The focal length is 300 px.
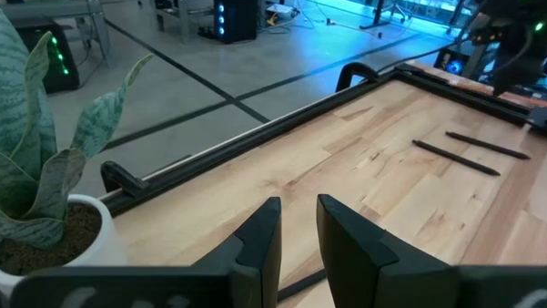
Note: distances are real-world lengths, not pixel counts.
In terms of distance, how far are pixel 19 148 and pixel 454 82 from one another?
0.892 metres

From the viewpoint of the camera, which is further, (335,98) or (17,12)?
(17,12)

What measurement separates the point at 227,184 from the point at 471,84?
73.1 cm

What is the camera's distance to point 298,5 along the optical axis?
509.7 centimetres

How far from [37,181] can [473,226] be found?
1.608ft

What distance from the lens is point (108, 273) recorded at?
35mm

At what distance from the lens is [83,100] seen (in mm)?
2202

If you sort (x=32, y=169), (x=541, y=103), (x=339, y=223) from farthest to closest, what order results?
(x=541, y=103)
(x=32, y=169)
(x=339, y=223)

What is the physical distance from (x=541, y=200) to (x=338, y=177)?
317mm

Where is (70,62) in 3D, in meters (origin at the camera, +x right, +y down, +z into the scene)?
(-1.581, -0.713, 2.263)

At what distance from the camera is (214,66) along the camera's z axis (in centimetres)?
288.1

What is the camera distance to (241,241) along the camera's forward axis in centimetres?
6.9

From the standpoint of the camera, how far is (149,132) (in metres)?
1.933

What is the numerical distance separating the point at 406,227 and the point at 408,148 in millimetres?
198

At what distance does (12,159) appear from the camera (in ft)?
0.621

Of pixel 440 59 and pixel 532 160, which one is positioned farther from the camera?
pixel 440 59

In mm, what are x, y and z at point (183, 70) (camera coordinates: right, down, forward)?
(-849, -783, 2766)

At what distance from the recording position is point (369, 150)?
52.3 cm

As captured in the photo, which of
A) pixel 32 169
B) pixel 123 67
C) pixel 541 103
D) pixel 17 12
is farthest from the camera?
pixel 123 67

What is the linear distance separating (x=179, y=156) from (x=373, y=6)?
4587 millimetres

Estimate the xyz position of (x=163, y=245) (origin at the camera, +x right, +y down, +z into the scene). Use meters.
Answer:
(-0.128, 0.106, 0.338)

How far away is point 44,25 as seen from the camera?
6.786ft
